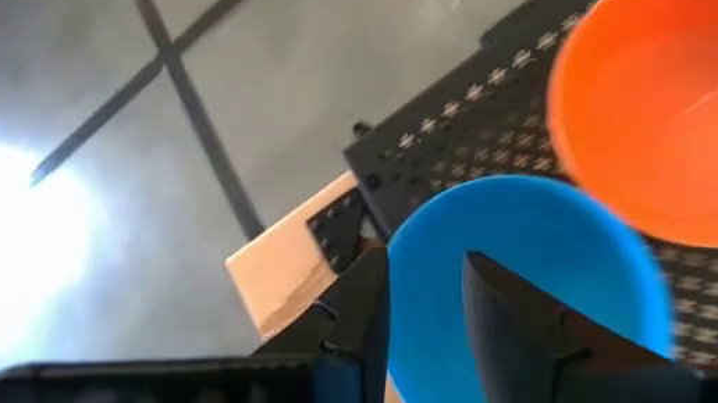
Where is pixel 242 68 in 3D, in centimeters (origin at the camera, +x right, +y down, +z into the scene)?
(-39.5, -45.6, 155.8)

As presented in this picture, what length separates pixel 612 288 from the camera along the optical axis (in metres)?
0.17

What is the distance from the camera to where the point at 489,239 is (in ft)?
0.67

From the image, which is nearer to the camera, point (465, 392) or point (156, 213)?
point (465, 392)

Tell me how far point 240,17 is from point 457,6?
771mm

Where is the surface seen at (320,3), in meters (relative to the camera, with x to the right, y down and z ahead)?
(-0.123, -0.643, 1.452)

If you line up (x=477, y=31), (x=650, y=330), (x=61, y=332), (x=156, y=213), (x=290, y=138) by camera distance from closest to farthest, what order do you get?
1. (x=650, y=330)
2. (x=477, y=31)
3. (x=290, y=138)
4. (x=156, y=213)
5. (x=61, y=332)

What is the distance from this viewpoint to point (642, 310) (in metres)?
0.17

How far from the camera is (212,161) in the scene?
1.58m

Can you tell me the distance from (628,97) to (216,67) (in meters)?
1.59

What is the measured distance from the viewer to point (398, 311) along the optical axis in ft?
0.68

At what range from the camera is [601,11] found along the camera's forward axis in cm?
18.3

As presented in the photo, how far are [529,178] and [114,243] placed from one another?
6.142 feet

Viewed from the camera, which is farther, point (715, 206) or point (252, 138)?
point (252, 138)

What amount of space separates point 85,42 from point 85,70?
0.398 feet

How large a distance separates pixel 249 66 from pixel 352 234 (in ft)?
4.20

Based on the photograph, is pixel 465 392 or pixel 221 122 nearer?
pixel 465 392

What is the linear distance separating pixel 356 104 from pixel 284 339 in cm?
133.7

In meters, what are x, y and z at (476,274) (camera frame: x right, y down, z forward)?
(0.024, 0.015, 0.091)

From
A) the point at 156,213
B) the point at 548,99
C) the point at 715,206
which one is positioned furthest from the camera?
the point at 156,213

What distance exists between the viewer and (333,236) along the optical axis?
43.1 cm

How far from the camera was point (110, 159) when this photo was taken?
180.9 centimetres

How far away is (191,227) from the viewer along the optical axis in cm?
160.5
